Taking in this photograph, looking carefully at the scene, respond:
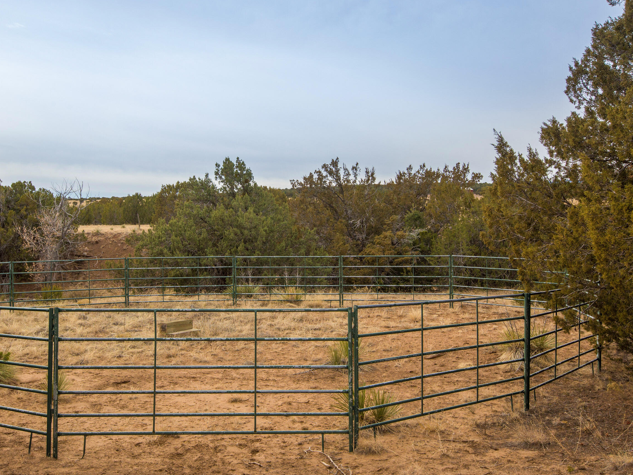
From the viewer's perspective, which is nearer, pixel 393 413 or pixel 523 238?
pixel 393 413

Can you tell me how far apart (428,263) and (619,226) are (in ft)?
46.5

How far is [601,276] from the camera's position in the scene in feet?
22.1

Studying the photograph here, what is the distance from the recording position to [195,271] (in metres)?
18.7

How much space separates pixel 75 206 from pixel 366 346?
68.9 feet

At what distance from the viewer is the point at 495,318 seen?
45.5 ft

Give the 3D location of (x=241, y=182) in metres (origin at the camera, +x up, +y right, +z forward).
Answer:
(2.41, -3.26, 22.13)

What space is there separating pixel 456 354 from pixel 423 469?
4.73 meters

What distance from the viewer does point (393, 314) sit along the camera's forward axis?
1407 cm

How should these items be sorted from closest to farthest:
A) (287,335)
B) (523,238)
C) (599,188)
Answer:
(599,188) < (523,238) < (287,335)

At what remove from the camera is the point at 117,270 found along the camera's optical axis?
2198cm

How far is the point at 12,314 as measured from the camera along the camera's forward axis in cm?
1326

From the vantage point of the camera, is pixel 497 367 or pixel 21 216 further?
pixel 21 216

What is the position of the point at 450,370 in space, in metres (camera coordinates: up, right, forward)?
(-2.00, 2.01, 8.03)

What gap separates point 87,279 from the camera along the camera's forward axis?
46.2ft

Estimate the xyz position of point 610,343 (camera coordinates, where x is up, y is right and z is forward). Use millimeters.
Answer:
(-1827, 5069, 9384)

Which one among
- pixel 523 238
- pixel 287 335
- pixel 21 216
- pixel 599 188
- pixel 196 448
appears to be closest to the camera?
pixel 196 448

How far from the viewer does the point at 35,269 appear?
74.7 feet

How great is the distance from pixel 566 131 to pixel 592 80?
856cm

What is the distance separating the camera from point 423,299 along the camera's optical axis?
54.6 feet

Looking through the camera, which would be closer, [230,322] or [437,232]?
[230,322]

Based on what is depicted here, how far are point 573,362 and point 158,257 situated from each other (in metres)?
11.2

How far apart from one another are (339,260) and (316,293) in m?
2.36
